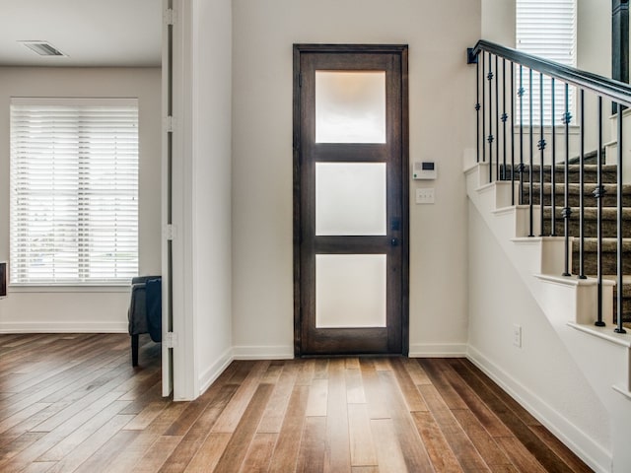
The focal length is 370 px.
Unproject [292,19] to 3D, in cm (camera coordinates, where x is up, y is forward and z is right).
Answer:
(179, 306, -19)

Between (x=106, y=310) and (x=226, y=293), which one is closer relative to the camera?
(x=226, y=293)

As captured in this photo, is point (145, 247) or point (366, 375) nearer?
point (366, 375)

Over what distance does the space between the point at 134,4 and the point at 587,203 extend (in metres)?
3.60

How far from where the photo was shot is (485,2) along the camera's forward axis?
10.5 feet

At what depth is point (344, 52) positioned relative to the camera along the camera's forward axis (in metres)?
3.05

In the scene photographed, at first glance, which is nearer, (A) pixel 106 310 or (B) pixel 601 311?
(B) pixel 601 311

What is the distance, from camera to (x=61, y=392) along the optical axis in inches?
95.1

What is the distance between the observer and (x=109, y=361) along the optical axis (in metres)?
3.04

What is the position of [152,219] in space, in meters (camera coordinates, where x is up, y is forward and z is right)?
(0.18, 3.96, -1.73)

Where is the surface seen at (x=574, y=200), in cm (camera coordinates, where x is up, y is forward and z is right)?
(22, 232, 161)

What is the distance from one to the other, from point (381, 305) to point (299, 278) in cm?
72

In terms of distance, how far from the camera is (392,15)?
308cm

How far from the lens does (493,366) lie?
2.61m

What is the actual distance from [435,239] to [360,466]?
1.93 m

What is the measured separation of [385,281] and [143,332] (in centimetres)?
200

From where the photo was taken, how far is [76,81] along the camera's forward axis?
3969 millimetres

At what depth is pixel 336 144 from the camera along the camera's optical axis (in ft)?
10.1

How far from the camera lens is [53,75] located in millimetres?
3969

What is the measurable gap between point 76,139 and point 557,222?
4463mm

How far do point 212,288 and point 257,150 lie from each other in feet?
3.89

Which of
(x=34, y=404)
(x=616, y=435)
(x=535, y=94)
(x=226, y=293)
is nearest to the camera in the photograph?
(x=616, y=435)

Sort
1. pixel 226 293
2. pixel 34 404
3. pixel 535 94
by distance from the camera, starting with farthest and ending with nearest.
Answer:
pixel 535 94, pixel 226 293, pixel 34 404
